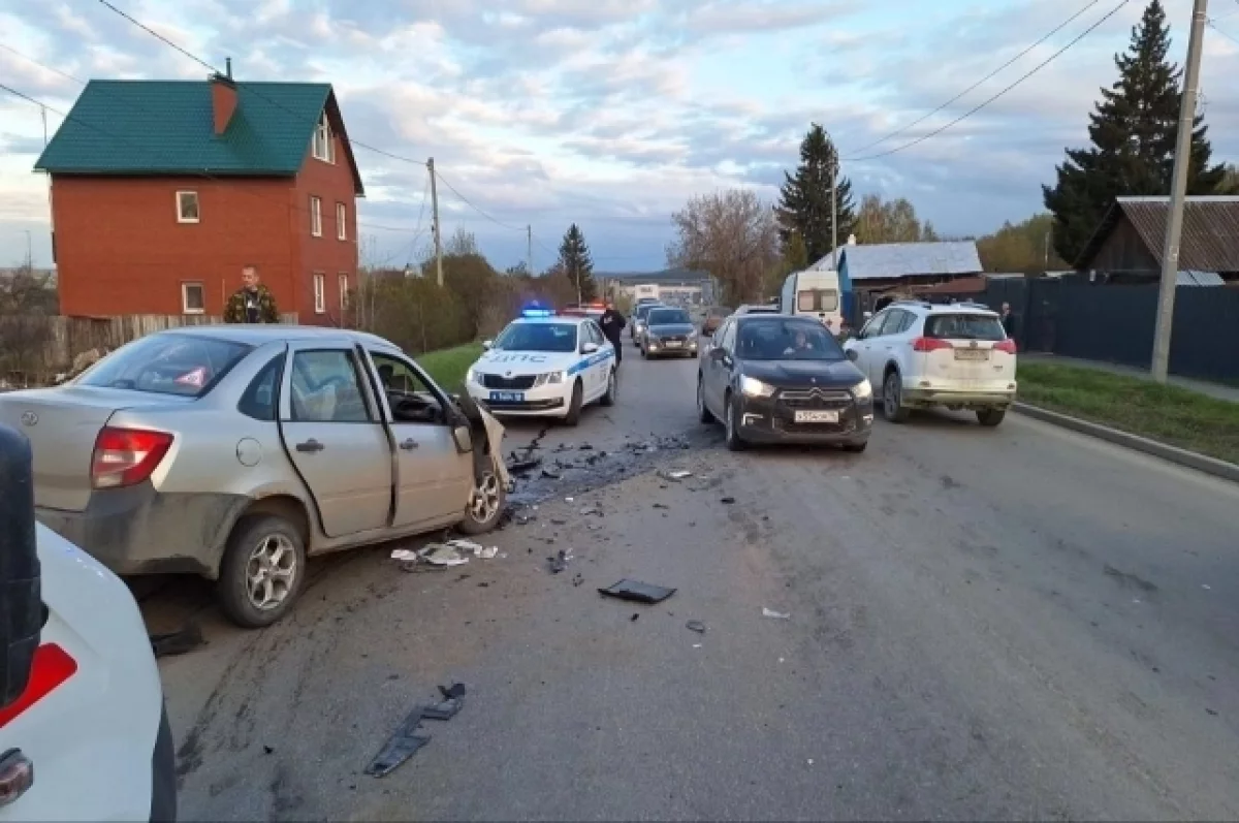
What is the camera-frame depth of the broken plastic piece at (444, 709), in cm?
414.8
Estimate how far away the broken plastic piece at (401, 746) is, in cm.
380.1
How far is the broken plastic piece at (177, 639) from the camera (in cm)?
480.1
